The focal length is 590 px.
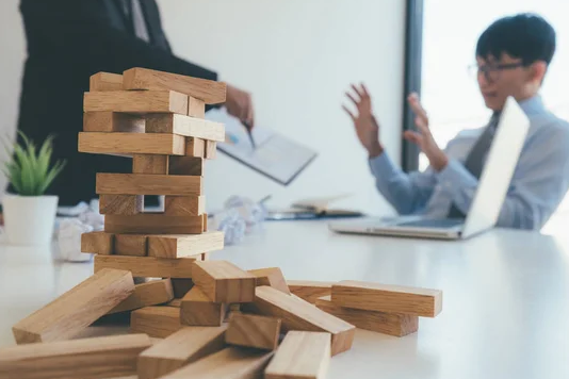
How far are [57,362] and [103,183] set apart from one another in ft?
0.75

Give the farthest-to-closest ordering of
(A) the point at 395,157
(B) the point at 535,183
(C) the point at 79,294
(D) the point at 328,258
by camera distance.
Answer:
(A) the point at 395,157 → (B) the point at 535,183 → (D) the point at 328,258 → (C) the point at 79,294

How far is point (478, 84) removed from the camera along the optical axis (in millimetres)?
2284

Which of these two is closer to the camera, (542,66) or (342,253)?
(342,253)

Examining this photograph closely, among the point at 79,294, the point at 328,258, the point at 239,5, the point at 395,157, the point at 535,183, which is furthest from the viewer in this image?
the point at 395,157

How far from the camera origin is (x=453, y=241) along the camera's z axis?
1.31 meters

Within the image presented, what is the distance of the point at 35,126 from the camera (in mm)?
2176

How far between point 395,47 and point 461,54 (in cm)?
38

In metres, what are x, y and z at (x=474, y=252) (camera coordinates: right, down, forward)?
(0.37, 0.12, 1.12)

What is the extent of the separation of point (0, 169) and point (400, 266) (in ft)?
5.92

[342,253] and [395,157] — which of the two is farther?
[395,157]

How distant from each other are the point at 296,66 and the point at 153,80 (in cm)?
256

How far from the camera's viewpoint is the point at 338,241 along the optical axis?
1265 mm

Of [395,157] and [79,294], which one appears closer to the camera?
[79,294]

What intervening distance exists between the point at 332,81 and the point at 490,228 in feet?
5.58

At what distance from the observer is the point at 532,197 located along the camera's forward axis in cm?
194

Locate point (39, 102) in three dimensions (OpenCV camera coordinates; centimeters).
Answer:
(-89, -32, 215)

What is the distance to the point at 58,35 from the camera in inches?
78.0

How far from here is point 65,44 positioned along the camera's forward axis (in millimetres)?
1965

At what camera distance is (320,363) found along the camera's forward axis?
0.36 metres

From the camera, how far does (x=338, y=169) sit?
3.21 metres

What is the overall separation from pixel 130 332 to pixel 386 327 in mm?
216

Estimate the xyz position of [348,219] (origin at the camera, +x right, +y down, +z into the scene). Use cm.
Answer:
(21, 10, 187)
